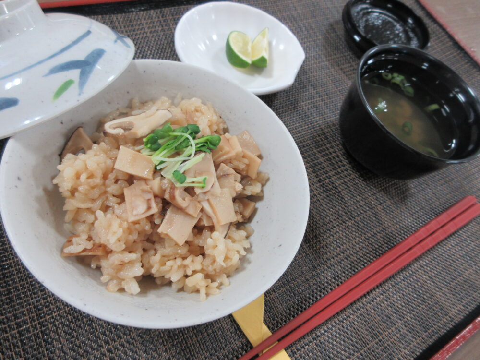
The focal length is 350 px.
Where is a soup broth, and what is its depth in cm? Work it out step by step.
Position in the image: (409, 114)
Edges: (366, 76), (452, 152)
Size in pixels = √((452 - 366)² + (152 - 76)²) = 115 px
Actual size ≈ 7.3 cm
Depth = focal length · actual size / size in pixels = 350 · 7.3 / 115 = 22.2 cm
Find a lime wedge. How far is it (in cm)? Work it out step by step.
Position in the image: (260, 49)
Edges: (258, 66), (263, 29)
Size in pixels = √((263 - 258)² + (66 - 29)²) = 37 px
Actual size ≈ 2.8 cm
Depth = focal length · actual size / size in pixels = 350 · 2.8 / 37 = 26.5 cm
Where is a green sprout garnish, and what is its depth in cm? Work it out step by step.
Position in the image: (179, 152)
Edges: (143, 146), (214, 149)
Size in pixels = √((214 - 143)² + (149 - 146)²) = 71 px
Actual size ≈ 3.2 cm
Depth = focal length · actual size / size in pixels = 350 · 3.2 / 71 = 15.8 cm
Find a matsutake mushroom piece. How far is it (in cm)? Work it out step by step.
Position in the image: (138, 124)
Edges: (103, 132), (171, 115)
Size in pixels = √((171 - 103)² + (132 - 115)²) = 70 px
Actual size ≈ 3.3 cm
Depth = focal length · actual size / size in pixels = 350 · 3.3 / 70 = 16.5 cm
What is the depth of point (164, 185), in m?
0.151
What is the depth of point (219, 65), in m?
0.254
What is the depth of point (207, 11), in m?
0.262
